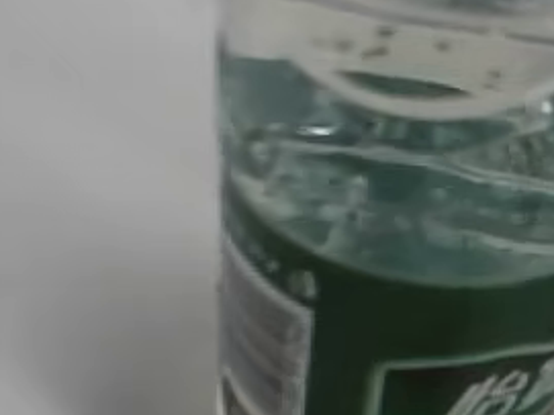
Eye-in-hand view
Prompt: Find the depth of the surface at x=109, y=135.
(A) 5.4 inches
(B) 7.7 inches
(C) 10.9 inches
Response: (C) 10.9 inches

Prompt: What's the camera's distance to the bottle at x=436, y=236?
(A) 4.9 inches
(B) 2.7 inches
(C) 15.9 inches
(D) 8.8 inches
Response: (A) 4.9 inches

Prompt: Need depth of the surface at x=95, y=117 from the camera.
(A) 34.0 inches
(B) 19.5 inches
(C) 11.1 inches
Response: (C) 11.1 inches

